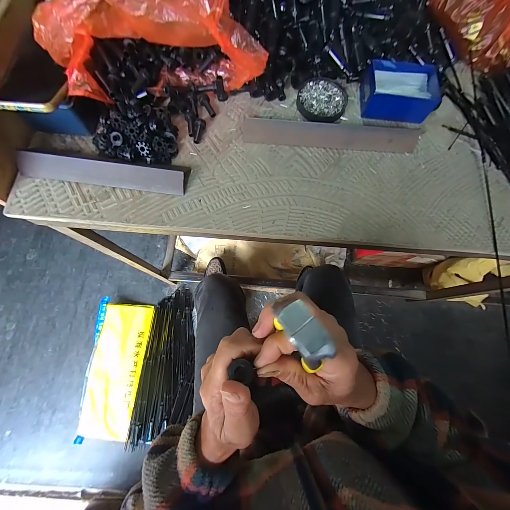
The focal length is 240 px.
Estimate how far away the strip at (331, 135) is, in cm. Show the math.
Endpoints: (241, 128), (418, 141)
True size: about 28.7 cm
Apparent size = sqrt((418 - 241)^2 + (141 - 128)^2) = 177 px
Distance from the camera = focal length * true size / apparent size = 240 * 28.7 / 177 = 38.9 cm
